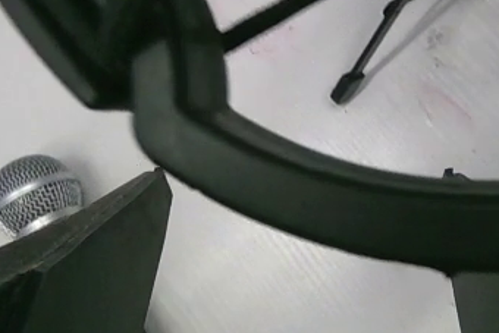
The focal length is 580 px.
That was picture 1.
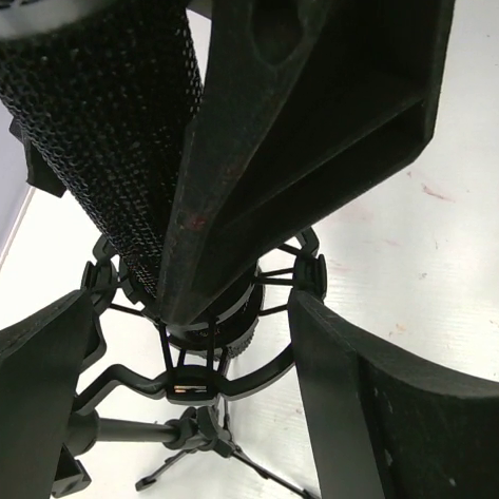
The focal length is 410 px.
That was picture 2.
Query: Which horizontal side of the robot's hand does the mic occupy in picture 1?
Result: left
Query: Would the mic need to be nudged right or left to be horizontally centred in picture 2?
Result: right
